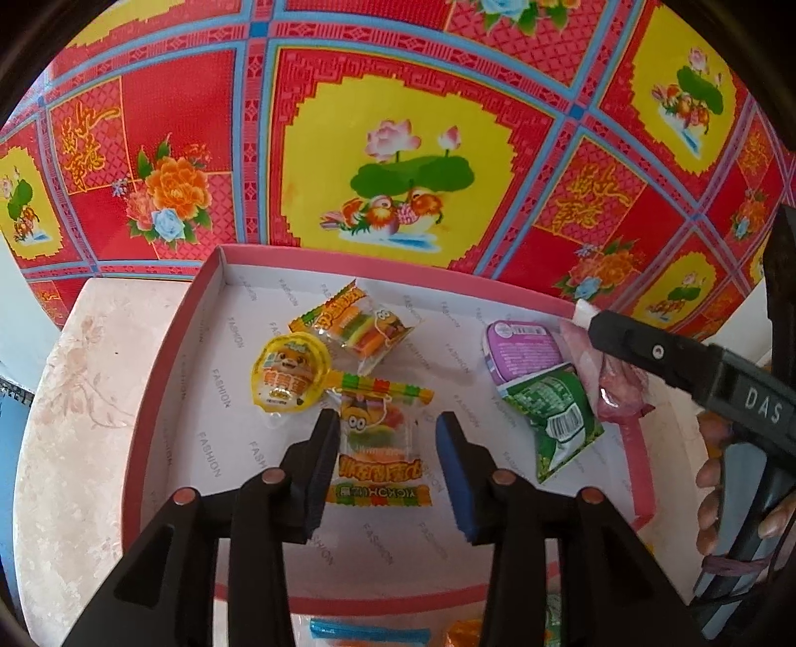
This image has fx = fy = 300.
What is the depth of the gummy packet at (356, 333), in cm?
15.8
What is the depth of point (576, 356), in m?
0.152
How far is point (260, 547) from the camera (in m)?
0.050
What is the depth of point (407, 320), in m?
0.192
